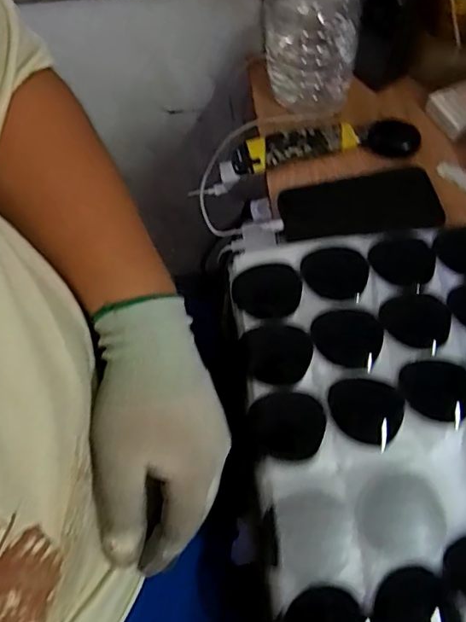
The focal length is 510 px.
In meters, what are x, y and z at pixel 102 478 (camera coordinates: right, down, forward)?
(-0.069, 0.089, 0.302)

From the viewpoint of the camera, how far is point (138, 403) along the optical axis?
308 millimetres

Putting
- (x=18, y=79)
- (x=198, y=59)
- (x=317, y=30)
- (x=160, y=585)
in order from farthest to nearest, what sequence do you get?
(x=198, y=59)
(x=317, y=30)
(x=160, y=585)
(x=18, y=79)

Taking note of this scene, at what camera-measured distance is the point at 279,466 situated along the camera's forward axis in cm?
35.6

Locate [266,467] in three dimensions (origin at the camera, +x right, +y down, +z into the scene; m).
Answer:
(0.024, 0.104, 0.357)

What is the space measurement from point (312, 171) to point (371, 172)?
65mm

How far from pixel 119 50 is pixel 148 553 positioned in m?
0.56

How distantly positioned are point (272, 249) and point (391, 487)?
7.55 inches

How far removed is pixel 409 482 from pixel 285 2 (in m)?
0.52

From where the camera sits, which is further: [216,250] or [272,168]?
[216,250]

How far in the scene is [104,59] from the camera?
63.5cm

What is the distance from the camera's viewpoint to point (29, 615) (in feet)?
0.83

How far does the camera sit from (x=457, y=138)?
54.8 cm

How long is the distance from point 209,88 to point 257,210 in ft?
0.67

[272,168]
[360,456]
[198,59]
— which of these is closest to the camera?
[360,456]

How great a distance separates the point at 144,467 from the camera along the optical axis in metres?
0.30

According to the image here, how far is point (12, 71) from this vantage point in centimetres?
30.8

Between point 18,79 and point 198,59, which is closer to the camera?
point 18,79

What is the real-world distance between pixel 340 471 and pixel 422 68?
19.09 inches

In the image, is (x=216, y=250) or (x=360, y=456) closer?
(x=360, y=456)

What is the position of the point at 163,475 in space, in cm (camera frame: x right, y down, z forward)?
(-3.8, 9.3, 31.2)

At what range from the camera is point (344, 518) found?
0.34 m

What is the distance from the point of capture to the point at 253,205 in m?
0.64
